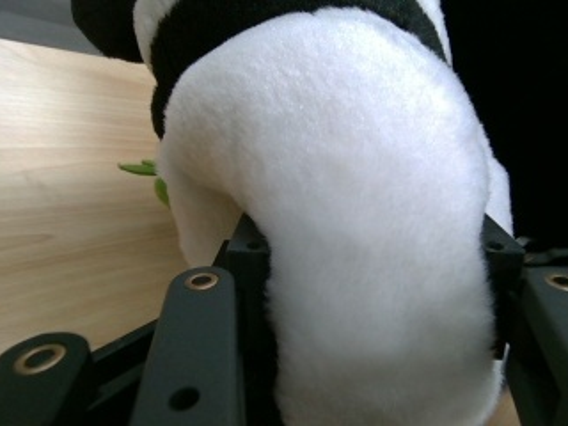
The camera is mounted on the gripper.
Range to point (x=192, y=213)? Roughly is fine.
4 in.
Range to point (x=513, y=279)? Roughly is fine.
3 in.
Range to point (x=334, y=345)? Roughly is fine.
3 in.
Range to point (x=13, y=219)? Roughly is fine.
9 in.
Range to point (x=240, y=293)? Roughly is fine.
3 in.
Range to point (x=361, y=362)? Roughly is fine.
3 in.
